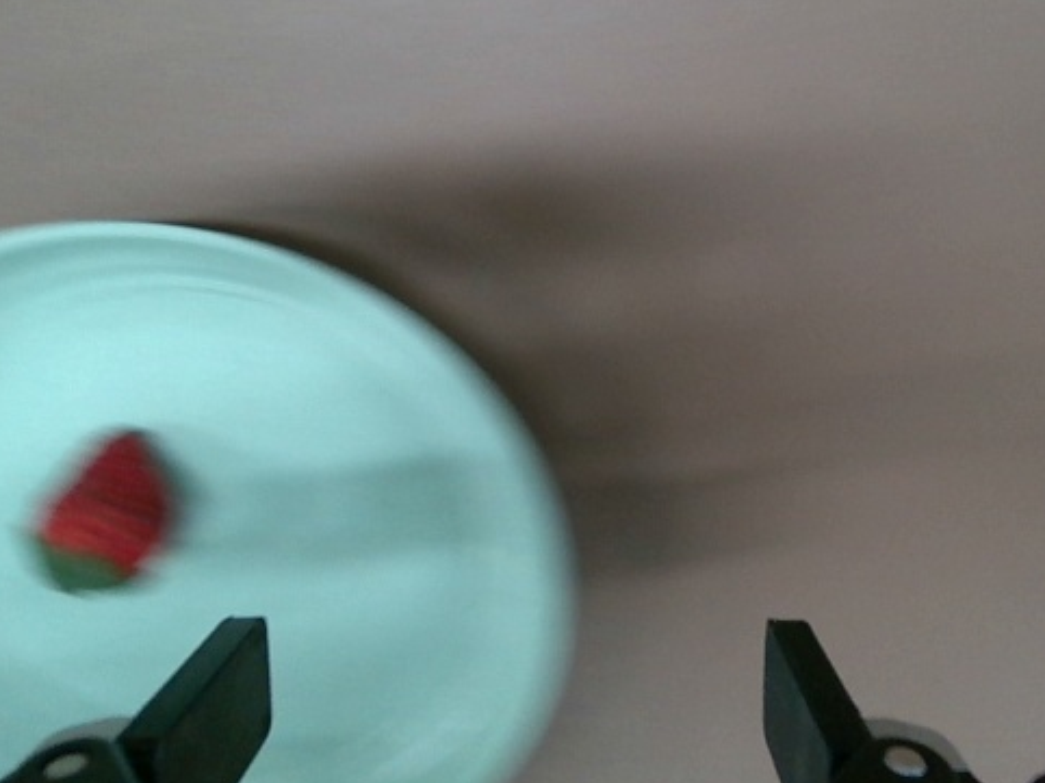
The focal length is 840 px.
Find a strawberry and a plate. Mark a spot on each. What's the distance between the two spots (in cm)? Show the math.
Strawberry: at (105, 525), depth ≈ 19.9 cm
Plate: at (371, 499), depth ≈ 22.7 cm
Difference across the image ≈ 5.7 cm
Depth difference = 22.7 − 19.9 = 2.8 cm
Total distance = √(difference across the image² + depth difference²) = √(5.7² + 2.8²) = 6.4 cm
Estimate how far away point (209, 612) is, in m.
0.233
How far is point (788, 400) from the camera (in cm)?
23.7
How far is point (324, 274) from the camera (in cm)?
19.0
